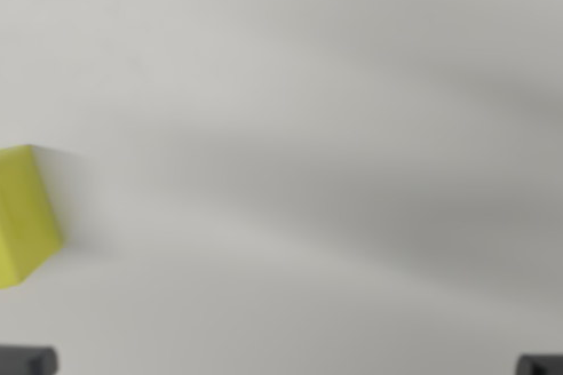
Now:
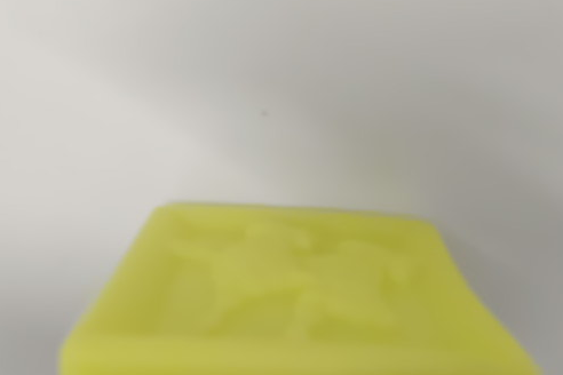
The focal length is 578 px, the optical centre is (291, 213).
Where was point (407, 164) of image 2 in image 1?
[7, 125]
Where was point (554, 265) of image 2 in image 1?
[82, 149]
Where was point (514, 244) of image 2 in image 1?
[62, 145]
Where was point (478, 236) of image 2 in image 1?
[47, 146]
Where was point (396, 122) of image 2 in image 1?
out of view
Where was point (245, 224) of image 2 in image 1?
out of view
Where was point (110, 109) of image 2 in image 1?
out of view
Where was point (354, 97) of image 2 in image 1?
out of view
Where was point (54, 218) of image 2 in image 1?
out of view
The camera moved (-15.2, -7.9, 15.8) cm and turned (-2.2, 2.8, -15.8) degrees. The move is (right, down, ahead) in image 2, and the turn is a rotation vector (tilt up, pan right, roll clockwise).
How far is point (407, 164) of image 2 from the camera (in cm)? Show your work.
Same point in image 1: (7, 125)
Lens distortion: small
Corrected for the turn = (7, 125) rotated by (2.2, -2.8, 15.8) degrees = (8, 19)
Parallax in x = 8 − 407 = -399 px
Pixels from centre = 8 − 291 = -283 px
Depth = (focal length × move right − pixels from centre × move ahead) / parallax = (578 × (-15.2) − (-283) × 15.8) / (-399) = (-8785.6 − (-4471.4)) / (-399) = -4314.2 / (-399) = 10.8 cm
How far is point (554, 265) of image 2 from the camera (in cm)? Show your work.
Same point in image 1: (82, 149)
Lens distortion: small
Corrected for the turn = (82, 149) rotated by (2.2, -2.8, 15.8) degrees = (78, 65)
Parallax in x = 78 − 554 = -476 px
Pixels from centre = 78 − 291 = -213 px
Depth = (focal length × move right − pixels from centre × move ahead) / parallax = (578 × (-15.2) − (-213) × 15.8) / (-476) = (-8785.6 − (-3365.4)) / (-476) = -5420.2 / (-476) = 11.4 cm
